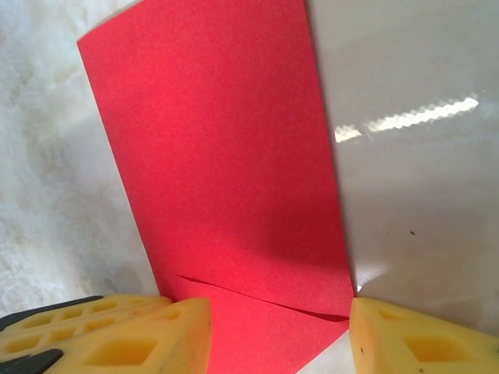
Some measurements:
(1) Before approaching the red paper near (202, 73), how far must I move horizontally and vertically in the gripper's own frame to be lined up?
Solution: 2.3 centimeters left and 5.8 centimeters up
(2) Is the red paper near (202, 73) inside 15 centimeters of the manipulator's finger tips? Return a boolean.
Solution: true
